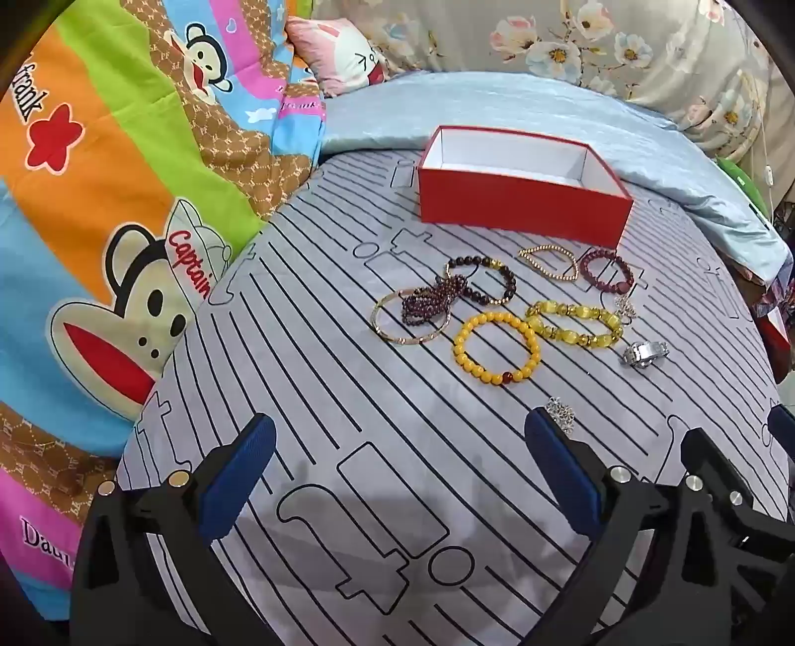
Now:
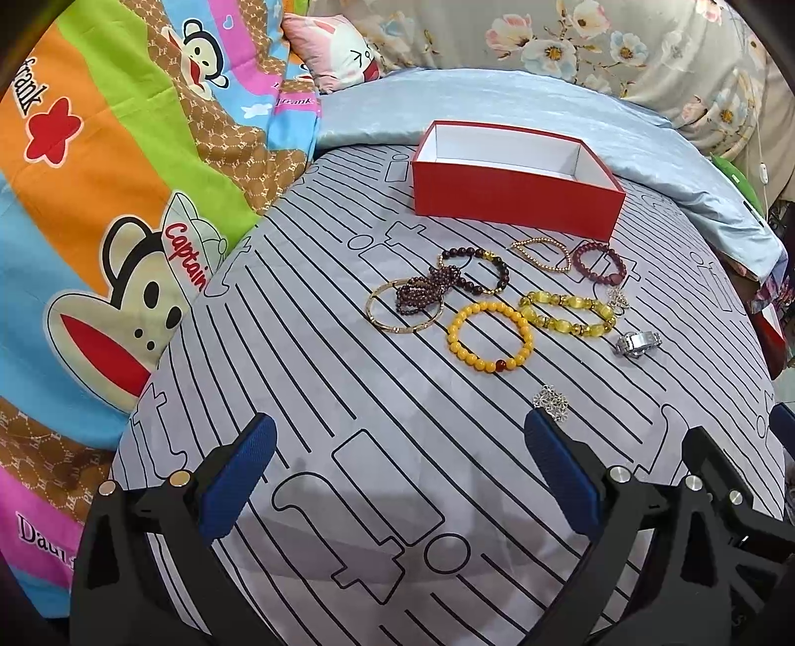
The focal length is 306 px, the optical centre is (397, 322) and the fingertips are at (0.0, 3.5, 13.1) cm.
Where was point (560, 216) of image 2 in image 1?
[567, 223]
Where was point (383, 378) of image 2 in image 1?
[389, 390]
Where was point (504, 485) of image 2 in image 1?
[508, 499]
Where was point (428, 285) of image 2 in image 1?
[434, 295]
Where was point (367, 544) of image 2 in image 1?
[372, 557]
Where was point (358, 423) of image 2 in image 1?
[364, 436]
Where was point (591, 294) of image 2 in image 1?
[598, 303]
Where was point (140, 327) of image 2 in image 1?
[144, 336]
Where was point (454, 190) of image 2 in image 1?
[460, 197]
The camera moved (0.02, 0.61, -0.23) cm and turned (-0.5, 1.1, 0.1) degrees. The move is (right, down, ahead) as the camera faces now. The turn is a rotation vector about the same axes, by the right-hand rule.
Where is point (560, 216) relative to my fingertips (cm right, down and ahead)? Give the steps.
Same point in image 1: (567, 223)
Lens distortion: too large to triangulate
Depth: about 27.6 cm
Right of the camera: about 17.2 cm
Down from the camera: about -11.2 cm
From the fingertips = (right, down, depth) - fingertips = (17.2, -11.2, 27.6) - (0.0, 3.5, 13.1) = (17.2, -14.7, 14.5) cm
Between the fingers? no
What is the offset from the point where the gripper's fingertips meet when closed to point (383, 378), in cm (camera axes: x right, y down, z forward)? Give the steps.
Same point in image 1: (389, 390)
Lens distortion: small
Without the rotation = (389, 390) rotated by (0.5, -1.1, -0.1) degrees = (383, 387)
Disparity in y = 387 - 378 = 9 px, too small to triangulate
Depth: about 20.8 cm
Right of the camera = (x - centre x) * depth / focal length = (383 - 397) * 20.8 / 306 = -1.0 cm
Down from the camera = (y - centre y) * depth / focal length = (378 - 322) * 20.8 / 306 = 3.8 cm
From the fingertips = (right, down, depth) - fingertips = (-1.0, 3.8, 20.8) - (0.0, 3.5, 13.1) = (-1.0, 0.3, 7.7) cm
Between the fingers? no
